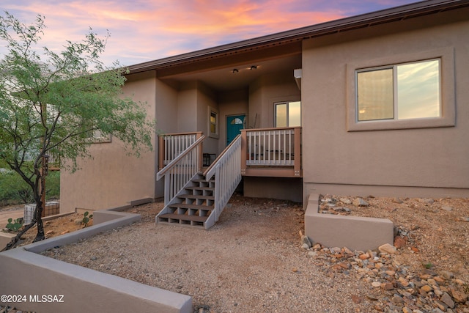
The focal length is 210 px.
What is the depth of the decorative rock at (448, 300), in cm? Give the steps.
Edge pixels: (441, 295), (454, 305)
True size ≈ 16.5 cm
Size in pixels = √((454 − 441)² + (305 − 295)²) = 16 px
Depth = focal length × true size / size in pixels = 210 × 16.5 / 16 = 216.6 cm
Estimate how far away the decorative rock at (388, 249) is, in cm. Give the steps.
Edge pixels: (378, 247), (397, 251)
True size ≈ 27.7 cm
Size in pixels = √((397 − 378)² + (251 − 247)²) = 19 px
Depth = focal length × true size / size in pixels = 210 × 27.7 / 19 = 306.2 cm
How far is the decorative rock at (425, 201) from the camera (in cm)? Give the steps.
Edge pixels: (417, 201), (434, 201)
True size ≈ 34.3 cm
Size in pixels = 434 − 417 = 17 px
Depth = focal length × true size / size in pixels = 210 × 34.3 / 17 = 423.7 cm
